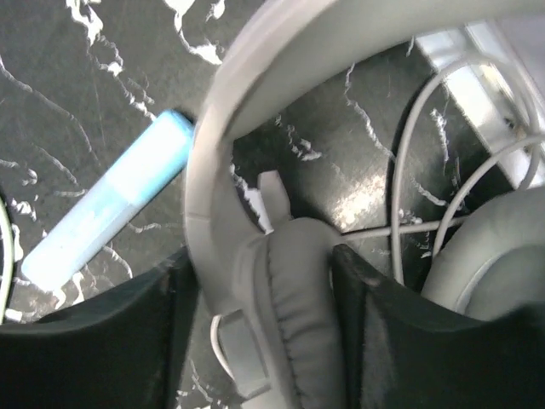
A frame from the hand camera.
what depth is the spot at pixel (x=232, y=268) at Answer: 125 millimetres from the camera.
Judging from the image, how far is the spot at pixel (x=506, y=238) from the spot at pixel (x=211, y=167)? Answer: I'd say 146 millimetres.
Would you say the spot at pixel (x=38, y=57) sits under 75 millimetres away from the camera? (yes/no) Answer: no
